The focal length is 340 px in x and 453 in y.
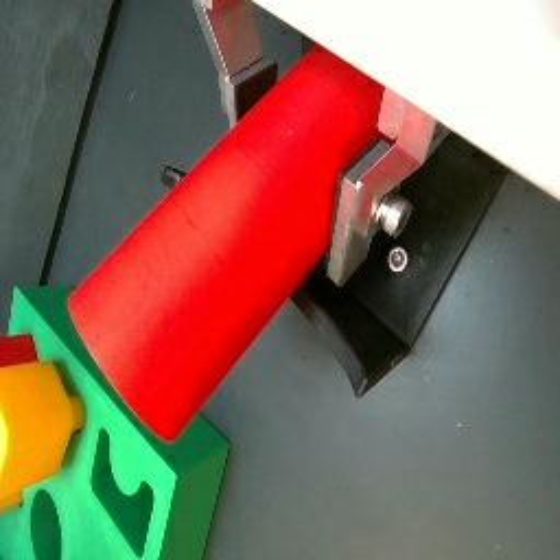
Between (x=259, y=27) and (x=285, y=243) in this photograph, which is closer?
(x=285, y=243)

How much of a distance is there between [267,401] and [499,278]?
13.9 cm

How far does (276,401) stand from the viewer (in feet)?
0.717

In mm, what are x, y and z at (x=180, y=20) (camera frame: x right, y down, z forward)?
(-73, -155, 268)

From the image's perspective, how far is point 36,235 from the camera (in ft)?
1.170

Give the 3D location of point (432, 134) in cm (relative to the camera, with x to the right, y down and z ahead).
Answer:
(4.5, -3.1, 9.5)

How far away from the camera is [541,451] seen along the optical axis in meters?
0.147

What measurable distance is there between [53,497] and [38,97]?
0.266 m

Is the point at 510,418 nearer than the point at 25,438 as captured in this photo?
Yes

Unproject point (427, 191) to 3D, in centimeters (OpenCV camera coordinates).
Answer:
(7.5, -3.3, 16.6)

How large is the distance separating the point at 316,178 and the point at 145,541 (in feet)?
0.701

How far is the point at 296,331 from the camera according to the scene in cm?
21.1

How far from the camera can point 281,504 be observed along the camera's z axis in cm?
21.6

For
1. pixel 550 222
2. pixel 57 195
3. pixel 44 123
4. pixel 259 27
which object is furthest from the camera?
pixel 57 195

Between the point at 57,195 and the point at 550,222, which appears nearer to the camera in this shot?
the point at 550,222

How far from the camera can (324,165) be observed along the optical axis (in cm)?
12.1

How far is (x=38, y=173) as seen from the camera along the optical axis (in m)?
0.337

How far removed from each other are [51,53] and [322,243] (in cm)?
31.7

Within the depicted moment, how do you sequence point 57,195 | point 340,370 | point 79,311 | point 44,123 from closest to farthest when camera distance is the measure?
point 79,311
point 340,370
point 44,123
point 57,195

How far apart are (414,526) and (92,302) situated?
0.562 ft

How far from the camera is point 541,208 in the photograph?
0.148 metres

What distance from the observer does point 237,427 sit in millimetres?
235

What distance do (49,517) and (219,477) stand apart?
0.599 ft
